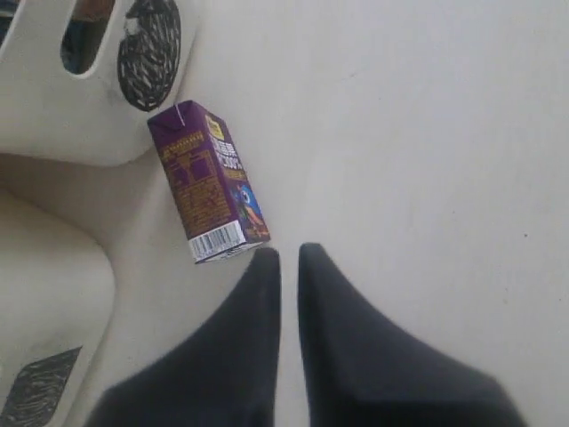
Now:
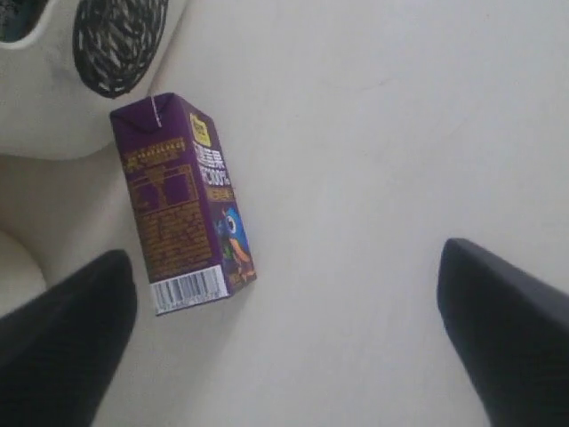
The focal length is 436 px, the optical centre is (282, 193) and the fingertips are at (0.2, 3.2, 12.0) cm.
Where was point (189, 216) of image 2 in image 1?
[211, 187]
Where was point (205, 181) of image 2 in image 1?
[221, 164]
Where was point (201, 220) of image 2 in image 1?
[220, 189]
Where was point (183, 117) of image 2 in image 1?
[200, 117]
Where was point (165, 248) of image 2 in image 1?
[197, 212]
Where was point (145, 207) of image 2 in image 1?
[179, 185]
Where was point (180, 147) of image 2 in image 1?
[199, 138]
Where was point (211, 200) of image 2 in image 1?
[227, 177]
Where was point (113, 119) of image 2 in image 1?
[150, 125]
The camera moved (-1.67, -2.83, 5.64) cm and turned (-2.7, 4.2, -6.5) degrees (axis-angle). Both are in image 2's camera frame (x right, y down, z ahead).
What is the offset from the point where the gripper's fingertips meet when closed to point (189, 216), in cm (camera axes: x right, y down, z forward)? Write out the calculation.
Match in image 1: (211, 187)
Lens distortion: small
Without the rotation = (211, 187) rotated by (2.7, -4.2, 6.5) degrees = (180, 156)
Shift in y = 156 − 216 = -60 px
Pixels from centre = 156 − 193 = -37 px
Depth = (focal length × move down − pixels from centre × move ahead) / shift = (436 × (-2.83) − (-37) × 5.64) / (-60) = (-1233.88 − (-208.68)) / (-60) = -1025.2 / (-60) = 17.1 cm
Right of the camera = (x − centre x) × depth / focal length = (189 − 282) × 17.1 / 436 = -3.6 cm
Down from the camera = (y − centre y) × depth / focal length = (216 − 193) × 17.1 / 436 = 0.9 cm
From the fingertips = (right, down, depth) − fingertips = (-3.6, 0.9, 17.1) − (0.2, 3.2, 12.0) = (-3.8, -2.3, 5.1) cm
If I closed now, would that point be between the fingertips? no
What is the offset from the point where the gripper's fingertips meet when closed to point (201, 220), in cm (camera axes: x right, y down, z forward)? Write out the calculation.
Match in image 1: (220, 189)
Lens distortion: small
Without the rotation = (220, 189) rotated by (2.7, -4.2, 6.5) degrees = (189, 159)
Shift in y = 159 − 220 = -61 px
Pixels from centre = 159 − 193 = -34 px
Depth = (focal length × move down − pixels from centre × move ahead) / shift = (436 × (-2.83) − (-34) × 5.64) / (-61) = (-1233.88 − (-191.76)) / (-61) = -1042.12 / (-61) = 17.1 cm
Right of the camera = (x − centre x) × depth / focal length = (201 − 282) × 17.1 / 436 = -3.2 cm
Down from the camera = (y − centre y) × depth / focal length = (220 − 193) × 17.1 / 436 = 1.1 cm
From the fingertips = (right, down, depth) − fingertips = (-3.2, 1.1, 17.1) − (0.2, 3.2, 12.0) = (-3.4, -2.1, 5.1) cm
If I closed now, would that point be between the fingertips? no
